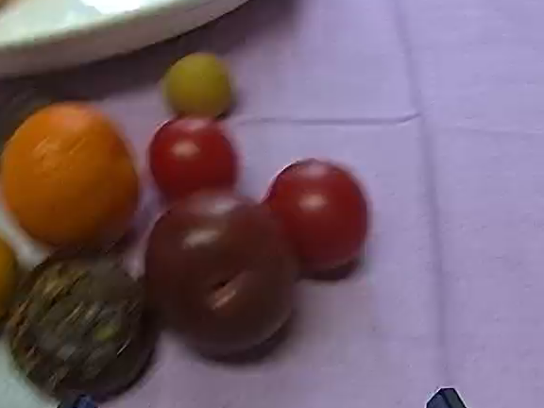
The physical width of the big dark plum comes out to 3.7 centimetres.
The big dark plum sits 13.6 centimetres from the camera.
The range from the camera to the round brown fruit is 14.1 centimetres.
